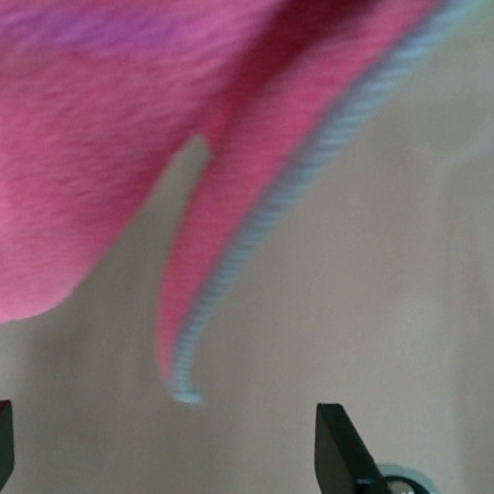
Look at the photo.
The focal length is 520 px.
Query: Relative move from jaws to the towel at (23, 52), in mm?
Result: 37 left, 109 up, 17 back
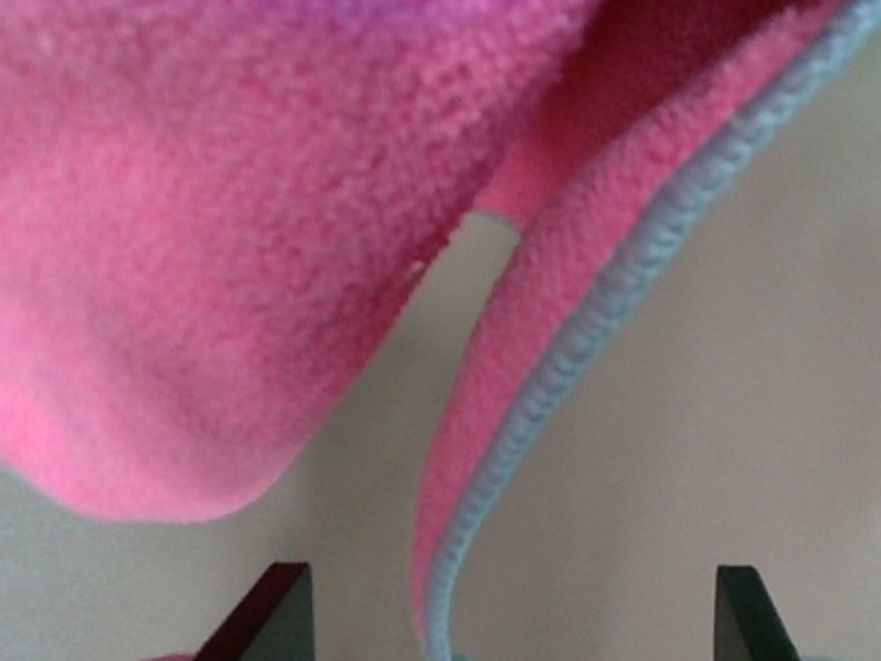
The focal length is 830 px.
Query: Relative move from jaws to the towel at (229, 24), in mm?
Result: 25 left, 96 up, 69 back
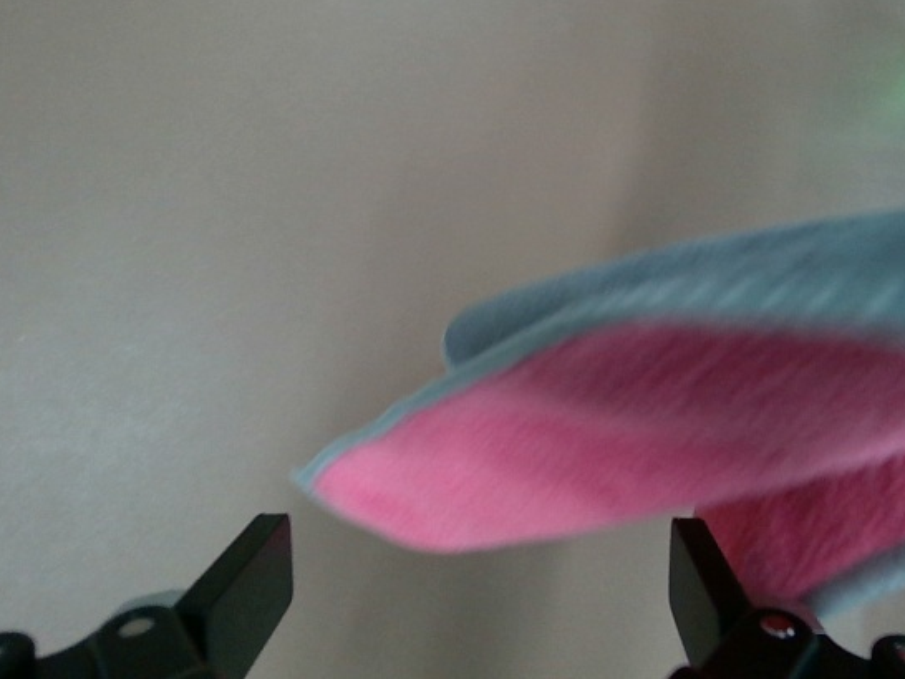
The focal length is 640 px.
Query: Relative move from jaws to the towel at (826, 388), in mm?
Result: 84 right, 38 up, 4 back
